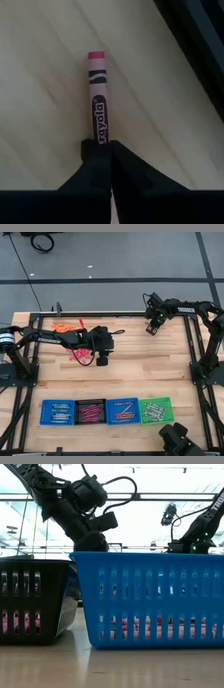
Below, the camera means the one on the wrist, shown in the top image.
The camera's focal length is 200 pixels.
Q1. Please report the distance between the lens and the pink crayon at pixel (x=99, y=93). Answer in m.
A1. ~0.093 meters

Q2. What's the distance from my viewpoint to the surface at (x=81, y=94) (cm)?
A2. ~10.0 centimeters

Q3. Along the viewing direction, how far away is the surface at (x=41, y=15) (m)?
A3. ~0.092 meters

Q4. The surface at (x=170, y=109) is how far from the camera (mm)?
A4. ~107 millimeters

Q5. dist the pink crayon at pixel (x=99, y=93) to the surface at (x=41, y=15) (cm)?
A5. ~4.5 centimeters

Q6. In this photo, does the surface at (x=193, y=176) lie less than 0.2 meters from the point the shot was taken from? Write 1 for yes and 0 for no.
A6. 1

